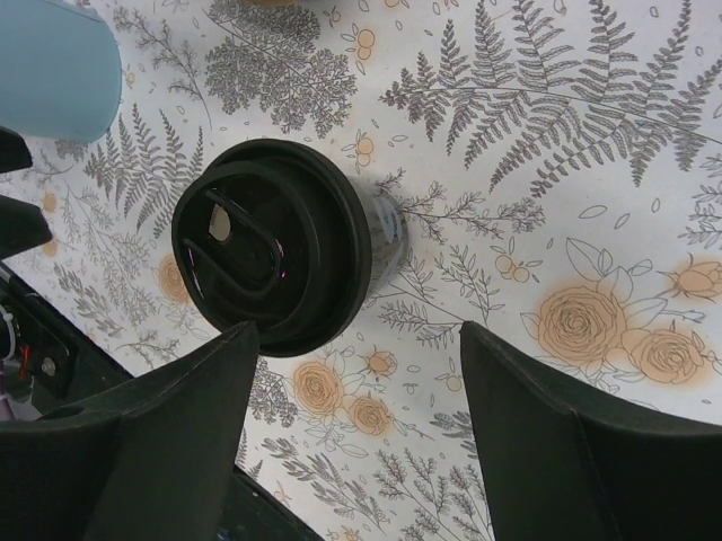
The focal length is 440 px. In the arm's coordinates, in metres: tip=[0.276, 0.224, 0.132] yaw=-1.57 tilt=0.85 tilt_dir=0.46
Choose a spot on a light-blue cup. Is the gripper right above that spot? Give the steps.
Light-blue cup: at (61, 78)
Going straight down, the gripper lands at: (453, 284)
Gap right in the image ≈ -0.274 m
Gap up in the image ≈ 0.138 m
Image right, in the arm's axes = (cos(yaw), sin(yaw)) = (cos(-1.57), sin(-1.57)) = (0.001, -1.000)
Image up, in the arm's axes = (-sin(yaw), cos(yaw)) = (1.000, 0.001)
Move = gap right · image right + gap up · image up = -0.274 · (0.001, -1.000) + 0.138 · (1.000, 0.001) = (0.138, 0.274) m
Target = tip + move = (0.276, 0.224) + (0.138, 0.274) = (0.414, 0.498) m
Distance to move = √(0.138² + 0.274²) = 0.307 m
Lined up (within 0.02 m)? 0.307 ≥ 0.02, so no
